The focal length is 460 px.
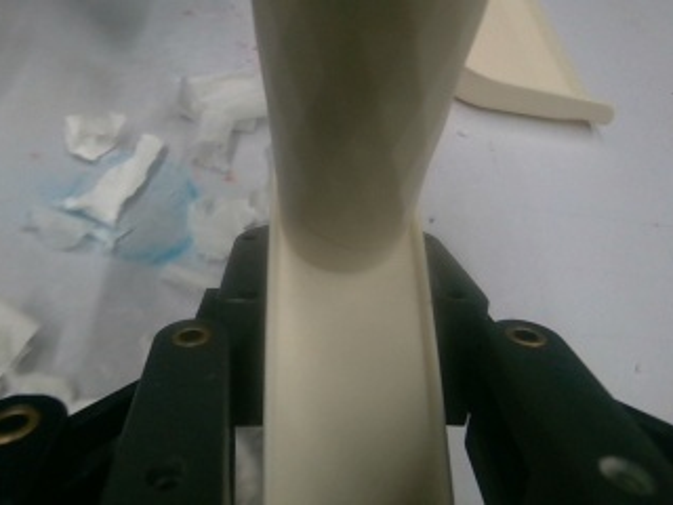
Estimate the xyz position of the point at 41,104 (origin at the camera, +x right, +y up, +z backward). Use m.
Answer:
(-0.115, 0.058, -0.167)

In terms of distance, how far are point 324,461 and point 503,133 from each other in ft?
0.701

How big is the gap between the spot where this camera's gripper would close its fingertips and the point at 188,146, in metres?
0.100

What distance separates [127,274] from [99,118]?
0.070 meters

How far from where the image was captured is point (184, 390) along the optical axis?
5.9cm

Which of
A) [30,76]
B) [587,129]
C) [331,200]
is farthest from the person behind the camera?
[587,129]

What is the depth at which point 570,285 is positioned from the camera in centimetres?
20.0

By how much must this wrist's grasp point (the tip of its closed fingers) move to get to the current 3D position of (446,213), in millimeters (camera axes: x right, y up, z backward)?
(48, 23, -87)

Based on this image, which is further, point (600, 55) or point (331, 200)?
point (600, 55)

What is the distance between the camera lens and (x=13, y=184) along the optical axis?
147 millimetres

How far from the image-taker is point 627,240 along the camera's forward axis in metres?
0.225

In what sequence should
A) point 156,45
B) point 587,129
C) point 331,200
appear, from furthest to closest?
point 587,129, point 156,45, point 331,200

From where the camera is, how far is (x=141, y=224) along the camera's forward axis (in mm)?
154

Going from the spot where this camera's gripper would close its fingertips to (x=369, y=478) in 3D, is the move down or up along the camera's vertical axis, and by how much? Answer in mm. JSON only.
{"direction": "down", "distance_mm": 25}

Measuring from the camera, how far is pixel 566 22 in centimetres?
32.0

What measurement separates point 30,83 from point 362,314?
0.570 ft

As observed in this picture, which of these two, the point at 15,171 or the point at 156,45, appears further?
the point at 156,45

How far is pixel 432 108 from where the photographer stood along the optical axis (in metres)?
0.066

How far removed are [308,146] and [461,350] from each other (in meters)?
0.043

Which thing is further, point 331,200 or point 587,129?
point 587,129

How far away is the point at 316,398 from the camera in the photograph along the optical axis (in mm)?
71

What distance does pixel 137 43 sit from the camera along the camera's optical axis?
0.650ft

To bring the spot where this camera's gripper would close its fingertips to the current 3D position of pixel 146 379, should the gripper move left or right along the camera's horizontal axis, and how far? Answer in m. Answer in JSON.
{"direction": "left", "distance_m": 0.025}

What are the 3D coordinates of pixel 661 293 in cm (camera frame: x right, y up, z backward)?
(14.2, -1.8, -21.3)

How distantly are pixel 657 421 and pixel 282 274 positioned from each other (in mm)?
61

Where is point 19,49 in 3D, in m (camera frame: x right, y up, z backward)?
(-0.131, 0.084, -0.177)

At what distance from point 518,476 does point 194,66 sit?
7.88 inches
